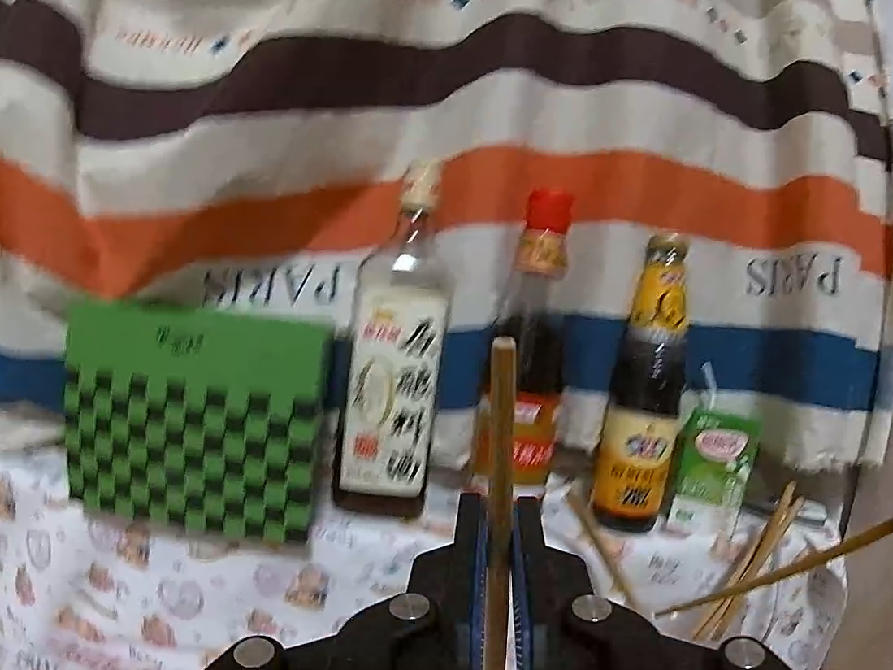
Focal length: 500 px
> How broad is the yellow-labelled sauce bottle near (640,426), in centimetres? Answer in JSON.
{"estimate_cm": 6.0}
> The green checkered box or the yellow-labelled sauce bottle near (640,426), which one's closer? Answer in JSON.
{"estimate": "green checkered box"}
